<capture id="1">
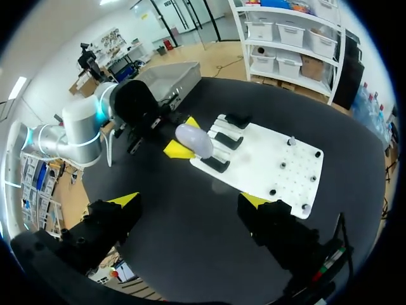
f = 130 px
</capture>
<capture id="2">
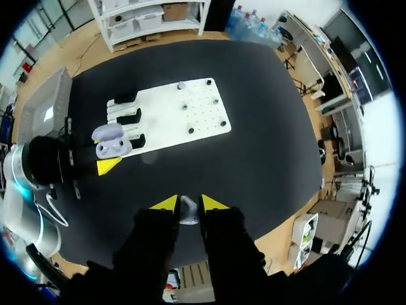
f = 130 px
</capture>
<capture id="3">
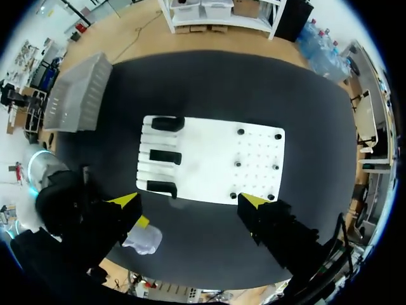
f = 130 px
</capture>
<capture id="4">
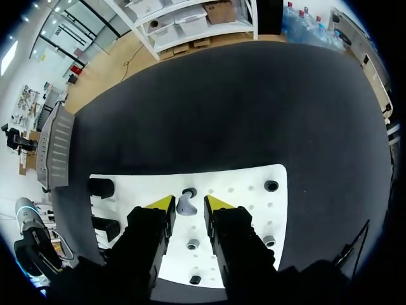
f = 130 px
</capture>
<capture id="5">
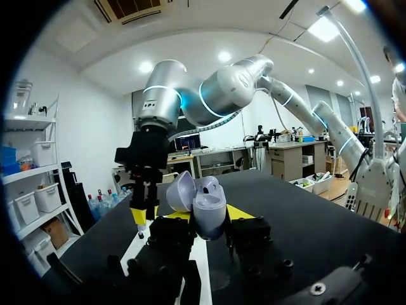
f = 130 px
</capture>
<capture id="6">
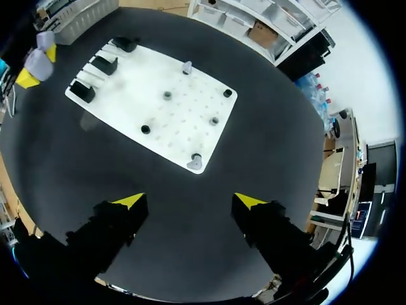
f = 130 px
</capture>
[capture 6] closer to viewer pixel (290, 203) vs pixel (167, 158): Pixel (167, 158).
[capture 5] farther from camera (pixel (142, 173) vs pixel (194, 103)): Pixel (194, 103).
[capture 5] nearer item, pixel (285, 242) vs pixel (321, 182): Pixel (285, 242).
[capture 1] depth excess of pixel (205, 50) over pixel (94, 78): 871 millimeters.
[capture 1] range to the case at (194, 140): 159 millimeters.
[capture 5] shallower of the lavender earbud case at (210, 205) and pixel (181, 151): The lavender earbud case at (210, 205).
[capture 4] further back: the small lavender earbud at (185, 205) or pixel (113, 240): Pixel (113, 240).
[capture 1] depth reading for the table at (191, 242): 227 millimeters.
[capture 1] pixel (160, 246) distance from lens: 236 millimeters.
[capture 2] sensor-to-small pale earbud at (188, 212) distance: 93 millimeters.
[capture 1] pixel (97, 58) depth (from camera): 2264 millimeters.
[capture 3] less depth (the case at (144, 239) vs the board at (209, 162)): The case.
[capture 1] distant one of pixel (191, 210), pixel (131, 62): Pixel (131, 62).
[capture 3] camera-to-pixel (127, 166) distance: 275 millimeters.
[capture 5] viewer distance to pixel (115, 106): 2340 millimeters.
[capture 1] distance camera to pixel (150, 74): 617 millimeters.
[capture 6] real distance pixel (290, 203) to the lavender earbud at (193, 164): 261 millimeters.
